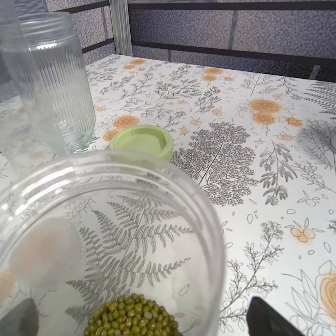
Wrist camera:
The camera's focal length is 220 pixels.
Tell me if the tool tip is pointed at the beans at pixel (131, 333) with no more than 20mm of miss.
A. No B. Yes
A.
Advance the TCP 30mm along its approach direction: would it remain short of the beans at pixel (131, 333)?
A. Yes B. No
B.
